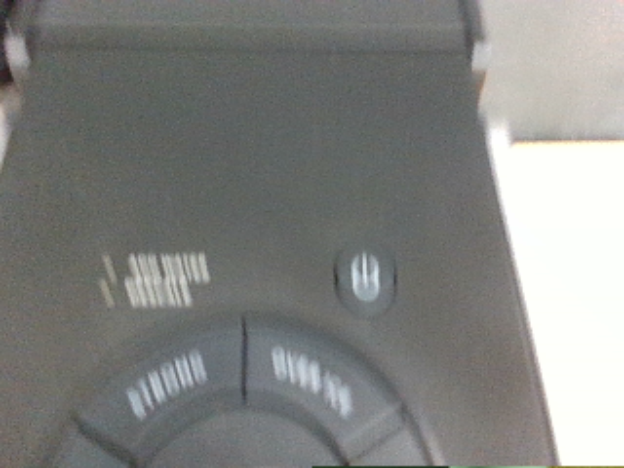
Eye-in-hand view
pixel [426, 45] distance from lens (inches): 5.9
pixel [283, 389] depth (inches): 4.2
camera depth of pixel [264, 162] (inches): 5.2
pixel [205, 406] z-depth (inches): 4.1
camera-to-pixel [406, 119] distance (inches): 5.5
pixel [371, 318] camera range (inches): 4.5
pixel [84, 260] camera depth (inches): 4.7
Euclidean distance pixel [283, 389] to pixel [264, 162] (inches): 2.0
